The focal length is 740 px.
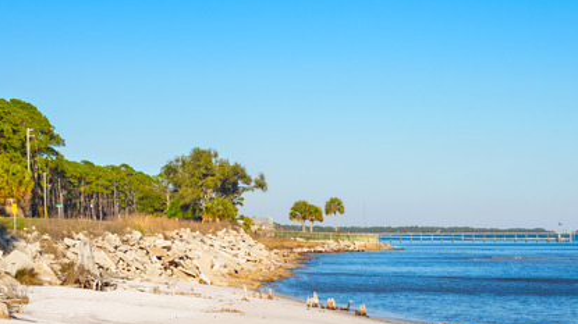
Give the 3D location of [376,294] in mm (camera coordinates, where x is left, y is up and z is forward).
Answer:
(-4304, -6554, 37909)

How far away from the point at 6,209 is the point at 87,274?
1193 inches

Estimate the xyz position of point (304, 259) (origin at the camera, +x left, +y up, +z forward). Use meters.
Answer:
(-1.42, -9.65, 74.79)

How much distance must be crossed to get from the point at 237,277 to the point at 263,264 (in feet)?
41.0

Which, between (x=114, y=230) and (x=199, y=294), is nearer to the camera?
(x=199, y=294)

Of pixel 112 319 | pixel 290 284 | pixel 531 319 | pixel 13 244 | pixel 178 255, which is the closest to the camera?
pixel 112 319

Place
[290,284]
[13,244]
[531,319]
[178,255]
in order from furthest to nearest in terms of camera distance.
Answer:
[290,284]
[178,255]
[531,319]
[13,244]

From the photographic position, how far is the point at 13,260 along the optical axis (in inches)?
793

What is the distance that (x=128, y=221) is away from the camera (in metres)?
46.6

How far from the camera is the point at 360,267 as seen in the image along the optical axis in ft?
213

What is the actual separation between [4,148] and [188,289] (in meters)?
57.2

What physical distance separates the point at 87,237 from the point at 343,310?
1263 cm

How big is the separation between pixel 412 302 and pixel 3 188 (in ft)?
67.9

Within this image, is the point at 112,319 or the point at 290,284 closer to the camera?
the point at 112,319

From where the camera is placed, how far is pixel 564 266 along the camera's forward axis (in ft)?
260

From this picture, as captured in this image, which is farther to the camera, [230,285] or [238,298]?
[230,285]

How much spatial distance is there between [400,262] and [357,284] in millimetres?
38002

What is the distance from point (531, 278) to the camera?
56962 mm

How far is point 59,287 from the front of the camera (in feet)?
66.6

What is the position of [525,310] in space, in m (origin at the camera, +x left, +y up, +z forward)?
(-9.73, -6.12, 32.15)

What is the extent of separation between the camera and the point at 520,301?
36952mm

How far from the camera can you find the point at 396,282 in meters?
46.7

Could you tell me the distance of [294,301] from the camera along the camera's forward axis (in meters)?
28.5
